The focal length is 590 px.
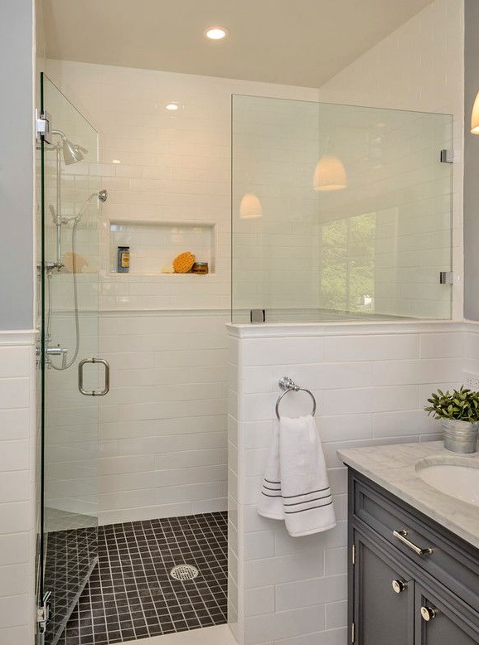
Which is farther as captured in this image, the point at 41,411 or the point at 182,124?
the point at 182,124

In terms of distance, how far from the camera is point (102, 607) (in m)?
2.60

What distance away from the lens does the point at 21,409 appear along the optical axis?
1.99 metres

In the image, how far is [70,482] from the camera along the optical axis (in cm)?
252

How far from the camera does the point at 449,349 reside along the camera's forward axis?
2410mm

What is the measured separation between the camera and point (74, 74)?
3.43 m

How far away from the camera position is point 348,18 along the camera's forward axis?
2.78 m

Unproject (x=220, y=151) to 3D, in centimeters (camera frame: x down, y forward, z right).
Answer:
(-107, 370, -11)

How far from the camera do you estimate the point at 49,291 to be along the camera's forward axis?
217 centimetres

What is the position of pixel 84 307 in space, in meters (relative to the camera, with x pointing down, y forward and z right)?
(-0.07, 2.66, -0.70)

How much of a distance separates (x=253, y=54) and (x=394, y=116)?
114 cm

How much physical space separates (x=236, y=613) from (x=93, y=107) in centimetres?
280

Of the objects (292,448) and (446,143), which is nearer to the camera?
(292,448)

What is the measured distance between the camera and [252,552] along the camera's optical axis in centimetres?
216

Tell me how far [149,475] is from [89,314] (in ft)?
4.30

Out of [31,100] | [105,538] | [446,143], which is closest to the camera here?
[31,100]

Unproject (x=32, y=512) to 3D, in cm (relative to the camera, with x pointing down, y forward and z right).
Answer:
(65, 202, -71)

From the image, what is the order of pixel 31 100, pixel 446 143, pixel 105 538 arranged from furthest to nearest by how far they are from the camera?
pixel 105 538 > pixel 446 143 > pixel 31 100

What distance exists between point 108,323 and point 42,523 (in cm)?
159

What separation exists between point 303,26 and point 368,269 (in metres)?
1.32

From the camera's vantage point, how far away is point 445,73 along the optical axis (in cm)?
251

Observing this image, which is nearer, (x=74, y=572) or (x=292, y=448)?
(x=292, y=448)

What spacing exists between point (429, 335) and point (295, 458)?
808mm
